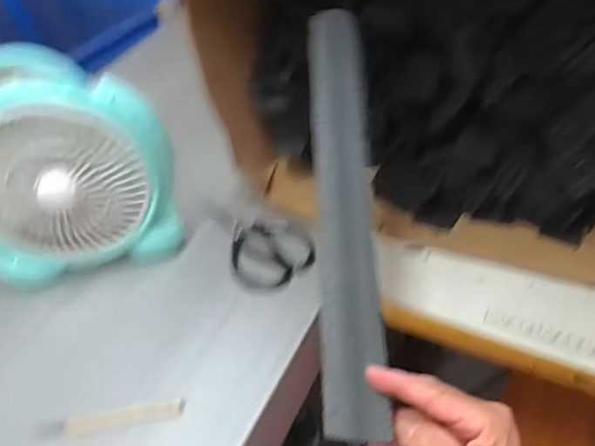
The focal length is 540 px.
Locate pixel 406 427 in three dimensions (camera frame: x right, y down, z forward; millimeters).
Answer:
(75, 140, 352)

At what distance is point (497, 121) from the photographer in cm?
62.3

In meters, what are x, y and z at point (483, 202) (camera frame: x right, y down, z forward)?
(0.229, -0.024, 0.651)

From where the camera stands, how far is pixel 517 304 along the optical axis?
59.3 cm

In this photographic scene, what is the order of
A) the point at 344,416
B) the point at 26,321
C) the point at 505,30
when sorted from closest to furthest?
the point at 344,416 < the point at 505,30 < the point at 26,321

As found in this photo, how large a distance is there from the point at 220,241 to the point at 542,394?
54.0 cm

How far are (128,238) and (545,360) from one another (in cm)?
49.8

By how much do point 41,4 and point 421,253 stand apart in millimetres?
1944

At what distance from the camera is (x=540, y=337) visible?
0.559m

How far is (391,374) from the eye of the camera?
14.17 inches

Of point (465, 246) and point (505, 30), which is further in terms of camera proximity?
point (465, 246)

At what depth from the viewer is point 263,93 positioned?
0.703 meters

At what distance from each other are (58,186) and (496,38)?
0.482 m

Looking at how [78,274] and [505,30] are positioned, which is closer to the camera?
[505,30]

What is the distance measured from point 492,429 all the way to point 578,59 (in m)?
0.387

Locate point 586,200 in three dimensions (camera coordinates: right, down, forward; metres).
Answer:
(0.331, -0.025, 0.598)

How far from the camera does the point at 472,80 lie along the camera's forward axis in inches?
23.06

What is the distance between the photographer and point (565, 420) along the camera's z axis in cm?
77.0

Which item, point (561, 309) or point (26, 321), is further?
point (26, 321)

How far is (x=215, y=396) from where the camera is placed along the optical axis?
55.1 cm

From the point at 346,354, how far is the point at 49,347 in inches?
15.34

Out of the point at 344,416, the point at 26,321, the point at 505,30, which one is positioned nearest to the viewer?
the point at 344,416

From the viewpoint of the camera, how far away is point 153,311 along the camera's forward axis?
64.5 cm
